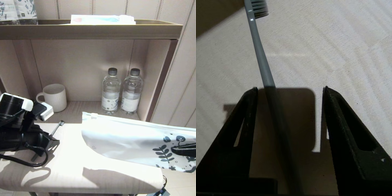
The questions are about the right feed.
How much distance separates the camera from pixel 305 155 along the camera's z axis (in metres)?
0.129

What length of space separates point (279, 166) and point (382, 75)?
0.325 feet

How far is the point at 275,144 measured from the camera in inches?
5.05

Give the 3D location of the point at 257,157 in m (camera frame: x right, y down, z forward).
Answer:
(-0.027, 0.044, 0.127)

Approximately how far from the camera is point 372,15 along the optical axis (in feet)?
0.444

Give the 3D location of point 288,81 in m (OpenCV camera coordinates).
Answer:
(-0.004, -0.012, 0.130)

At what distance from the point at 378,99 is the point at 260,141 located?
9.0 centimetres

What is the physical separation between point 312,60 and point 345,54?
0.078 feet

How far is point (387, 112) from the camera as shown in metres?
0.134

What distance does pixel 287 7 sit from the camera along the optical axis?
13.2 centimetres

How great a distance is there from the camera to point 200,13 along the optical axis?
0.129 meters

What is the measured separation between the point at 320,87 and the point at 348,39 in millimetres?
40

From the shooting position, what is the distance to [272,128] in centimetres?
12.8

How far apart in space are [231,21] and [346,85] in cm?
9.7

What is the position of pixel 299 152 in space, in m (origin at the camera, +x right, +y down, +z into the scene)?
(0.003, 0.040, 0.129)

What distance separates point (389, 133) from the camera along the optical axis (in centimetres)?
13.3

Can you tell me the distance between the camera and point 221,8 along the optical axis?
13.0 cm

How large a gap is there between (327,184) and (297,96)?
6.8 centimetres
